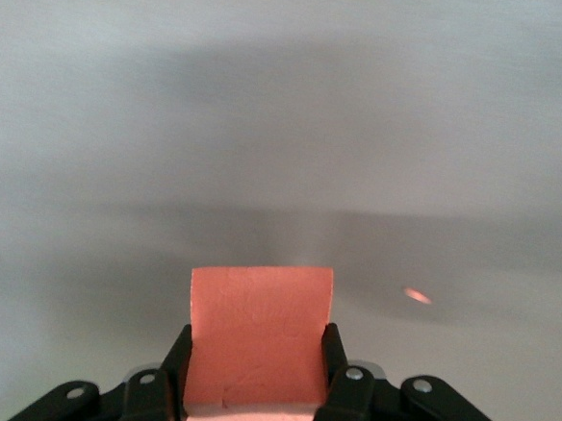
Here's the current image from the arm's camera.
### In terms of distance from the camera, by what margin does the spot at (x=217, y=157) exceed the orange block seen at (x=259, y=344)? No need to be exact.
Approx. 120 millimetres.

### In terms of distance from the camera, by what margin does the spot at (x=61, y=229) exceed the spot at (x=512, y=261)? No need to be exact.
Approx. 86 millimetres.

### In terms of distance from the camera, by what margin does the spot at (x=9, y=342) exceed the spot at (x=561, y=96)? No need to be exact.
Approx. 210 millimetres.

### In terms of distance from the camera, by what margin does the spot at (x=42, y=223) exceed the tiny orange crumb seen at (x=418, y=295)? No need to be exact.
Approx. 61 millimetres.

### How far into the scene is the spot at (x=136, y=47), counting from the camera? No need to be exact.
Approx. 242 millimetres.

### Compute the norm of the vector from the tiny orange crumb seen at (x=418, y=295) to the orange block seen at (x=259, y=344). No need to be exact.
Approx. 160 millimetres.

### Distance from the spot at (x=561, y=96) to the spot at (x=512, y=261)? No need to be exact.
Approx. 102 millimetres.

